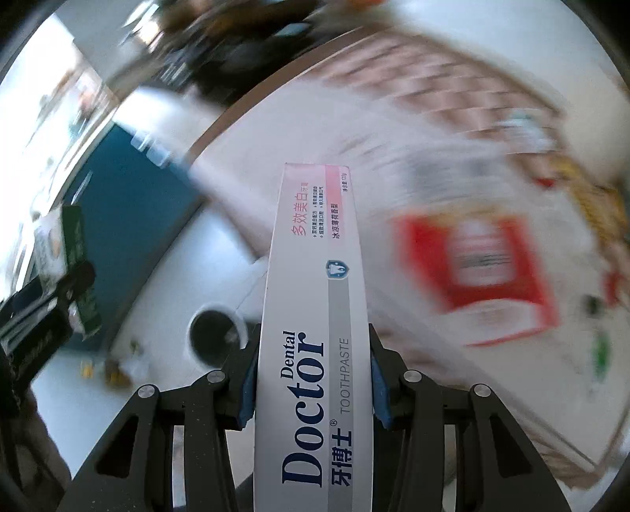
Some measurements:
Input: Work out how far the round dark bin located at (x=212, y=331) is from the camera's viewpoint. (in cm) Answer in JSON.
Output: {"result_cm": 85.6}
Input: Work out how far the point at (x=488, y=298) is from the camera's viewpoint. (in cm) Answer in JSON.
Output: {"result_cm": 17.1}
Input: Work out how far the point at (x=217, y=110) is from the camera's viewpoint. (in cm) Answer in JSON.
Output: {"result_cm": 31.9}
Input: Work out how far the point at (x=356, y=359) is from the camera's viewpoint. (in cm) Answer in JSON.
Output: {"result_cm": 9.1}
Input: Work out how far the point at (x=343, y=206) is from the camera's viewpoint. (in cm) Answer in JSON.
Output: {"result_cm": 14.0}
